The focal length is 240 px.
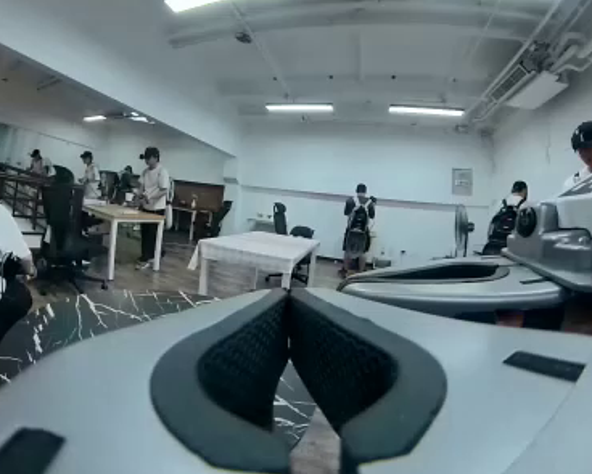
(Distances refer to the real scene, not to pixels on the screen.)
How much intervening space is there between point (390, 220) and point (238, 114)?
4.087 meters

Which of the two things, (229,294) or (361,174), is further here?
(361,174)

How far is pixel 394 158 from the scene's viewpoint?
466.5 centimetres

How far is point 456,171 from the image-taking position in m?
4.513

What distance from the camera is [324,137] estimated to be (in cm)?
486.4

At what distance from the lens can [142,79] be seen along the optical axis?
2.473 meters

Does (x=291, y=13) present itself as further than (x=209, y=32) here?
No

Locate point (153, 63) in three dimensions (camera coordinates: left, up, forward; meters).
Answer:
(2.061, 2.369, 2.537)

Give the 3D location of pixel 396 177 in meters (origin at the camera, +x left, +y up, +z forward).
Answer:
(-2.081, 1.150, 4.713)

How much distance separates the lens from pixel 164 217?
3058 mm

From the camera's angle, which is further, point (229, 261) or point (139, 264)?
point (139, 264)

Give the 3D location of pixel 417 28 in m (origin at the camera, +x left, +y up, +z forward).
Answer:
(-1.562, 2.437, 2.085)

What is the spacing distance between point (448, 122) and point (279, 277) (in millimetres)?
4486

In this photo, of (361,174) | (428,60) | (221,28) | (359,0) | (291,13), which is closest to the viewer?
(359,0)

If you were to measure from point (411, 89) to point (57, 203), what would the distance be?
502.8cm

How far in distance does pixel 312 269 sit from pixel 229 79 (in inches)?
143.67

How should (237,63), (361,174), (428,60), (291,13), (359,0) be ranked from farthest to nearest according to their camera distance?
(361,174)
(237,63)
(428,60)
(291,13)
(359,0)

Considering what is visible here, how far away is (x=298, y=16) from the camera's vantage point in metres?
2.167

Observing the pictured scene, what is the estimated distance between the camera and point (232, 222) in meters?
5.423

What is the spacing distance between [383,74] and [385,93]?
412 millimetres

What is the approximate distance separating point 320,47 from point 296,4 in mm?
787

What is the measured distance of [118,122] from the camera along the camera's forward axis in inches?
170.37

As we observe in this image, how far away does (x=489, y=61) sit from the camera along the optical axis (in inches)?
93.17
